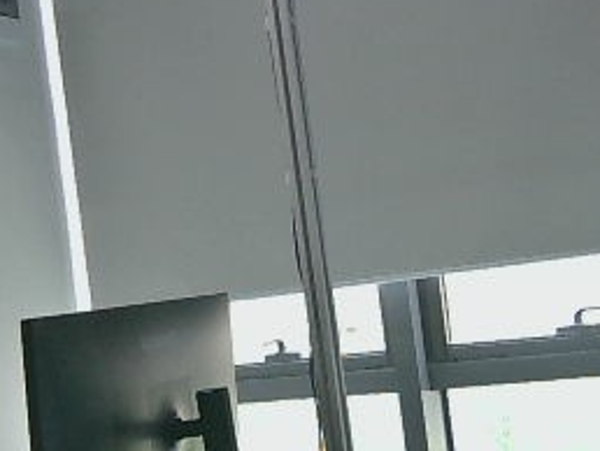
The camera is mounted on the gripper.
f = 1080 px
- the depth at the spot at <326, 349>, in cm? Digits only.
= 143.8
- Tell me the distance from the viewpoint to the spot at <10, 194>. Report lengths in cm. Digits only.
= 289.8
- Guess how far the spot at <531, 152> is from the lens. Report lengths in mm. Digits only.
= 2560
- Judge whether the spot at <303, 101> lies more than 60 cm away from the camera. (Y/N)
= Y
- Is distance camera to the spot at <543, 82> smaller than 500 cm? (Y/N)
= Y
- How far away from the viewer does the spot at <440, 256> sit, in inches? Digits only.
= 104.6
